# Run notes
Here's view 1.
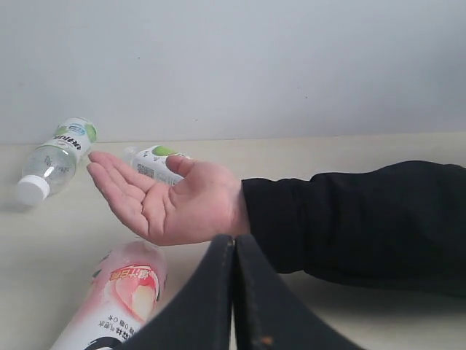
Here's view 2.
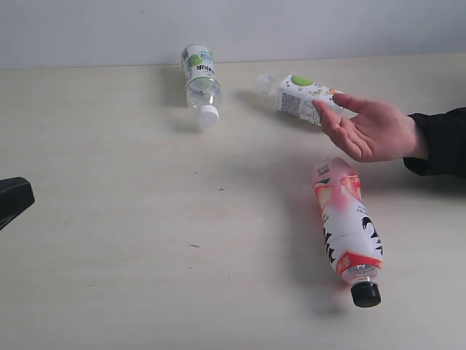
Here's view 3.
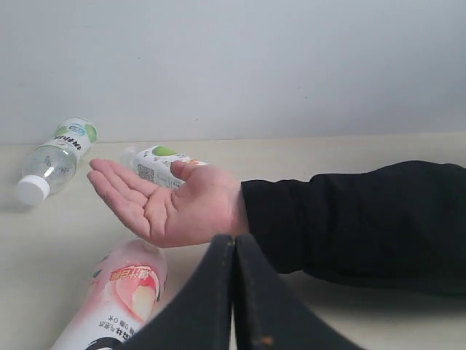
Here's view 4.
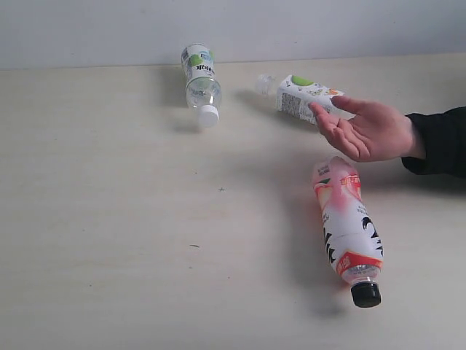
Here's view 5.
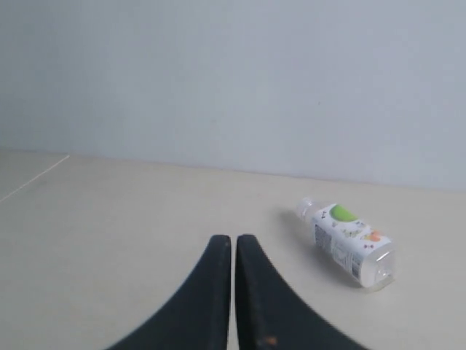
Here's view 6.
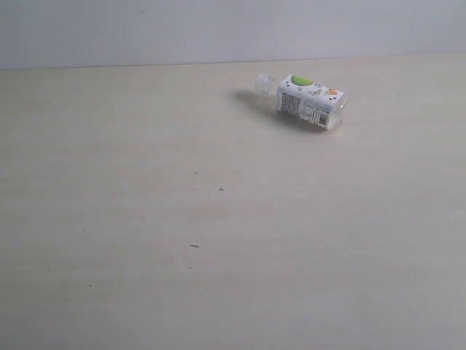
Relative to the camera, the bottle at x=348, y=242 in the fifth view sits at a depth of 50cm.
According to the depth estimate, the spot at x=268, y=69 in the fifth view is 65cm from the camera.
